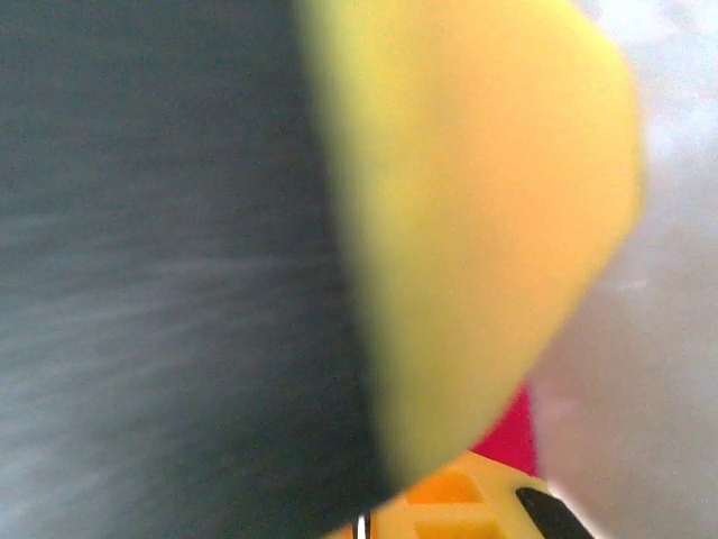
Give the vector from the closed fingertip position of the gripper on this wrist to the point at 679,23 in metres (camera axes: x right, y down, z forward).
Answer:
(0.044, -0.070, -0.033)

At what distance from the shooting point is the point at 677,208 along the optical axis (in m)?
0.064

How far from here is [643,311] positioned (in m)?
0.070

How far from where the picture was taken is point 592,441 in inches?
3.13

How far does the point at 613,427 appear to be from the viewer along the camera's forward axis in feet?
0.252

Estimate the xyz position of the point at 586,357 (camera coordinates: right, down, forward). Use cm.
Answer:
(4.1, 1.5, 7.9)

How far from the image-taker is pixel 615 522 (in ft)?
0.253

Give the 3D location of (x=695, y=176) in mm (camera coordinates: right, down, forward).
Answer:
(48, -14, 62)

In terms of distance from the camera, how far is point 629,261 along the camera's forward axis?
0.071 meters

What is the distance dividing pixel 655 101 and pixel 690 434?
5.1 centimetres

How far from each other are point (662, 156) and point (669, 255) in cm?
1.5

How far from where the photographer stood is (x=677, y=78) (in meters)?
0.062

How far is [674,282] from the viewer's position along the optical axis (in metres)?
0.066

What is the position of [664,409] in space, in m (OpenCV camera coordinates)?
(0.049, 0.022, 0.070)

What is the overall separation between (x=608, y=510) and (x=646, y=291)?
0.040 meters

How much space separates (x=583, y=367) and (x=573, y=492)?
0.024 metres

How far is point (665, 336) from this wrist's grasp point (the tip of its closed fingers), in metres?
0.059

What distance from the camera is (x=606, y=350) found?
0.248ft

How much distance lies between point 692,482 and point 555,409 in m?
0.023
